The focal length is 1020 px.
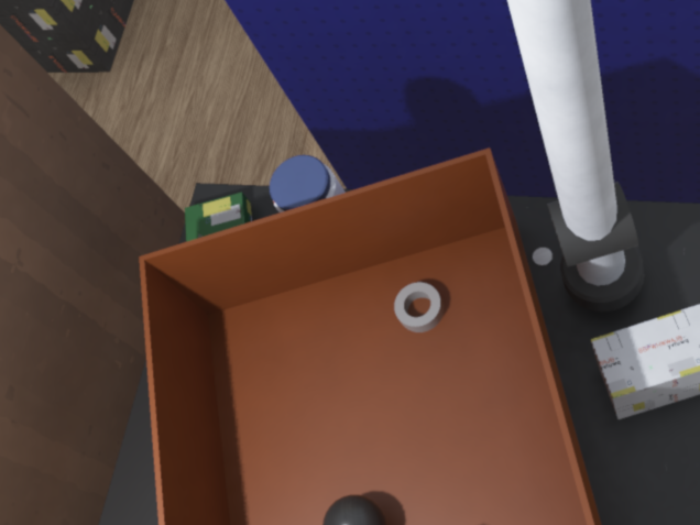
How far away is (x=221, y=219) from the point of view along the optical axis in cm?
128.5

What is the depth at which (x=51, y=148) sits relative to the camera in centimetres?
119.5

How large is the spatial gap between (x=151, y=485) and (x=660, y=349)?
0.60 m

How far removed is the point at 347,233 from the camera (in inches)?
44.99

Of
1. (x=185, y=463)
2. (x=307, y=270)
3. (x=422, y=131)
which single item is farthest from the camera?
(x=422, y=131)

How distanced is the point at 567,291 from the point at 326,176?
295mm

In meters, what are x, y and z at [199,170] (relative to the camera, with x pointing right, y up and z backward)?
(-0.373, 0.229, -2.525)

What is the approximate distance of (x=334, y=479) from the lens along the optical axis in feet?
3.70

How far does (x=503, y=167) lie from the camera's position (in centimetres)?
171.3

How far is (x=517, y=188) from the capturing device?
5.817 ft

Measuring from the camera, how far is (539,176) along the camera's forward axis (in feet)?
5.63

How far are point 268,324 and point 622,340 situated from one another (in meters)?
0.43

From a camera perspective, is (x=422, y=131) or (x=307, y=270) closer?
(x=307, y=270)

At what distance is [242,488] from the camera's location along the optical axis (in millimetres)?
1156

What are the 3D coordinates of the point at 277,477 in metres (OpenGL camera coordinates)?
(-0.081, -0.241, -1.149)

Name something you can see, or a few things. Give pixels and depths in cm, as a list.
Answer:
- box (660, 361): 99.7 cm

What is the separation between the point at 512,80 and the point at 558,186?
600 millimetres

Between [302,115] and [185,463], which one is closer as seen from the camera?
[185,463]
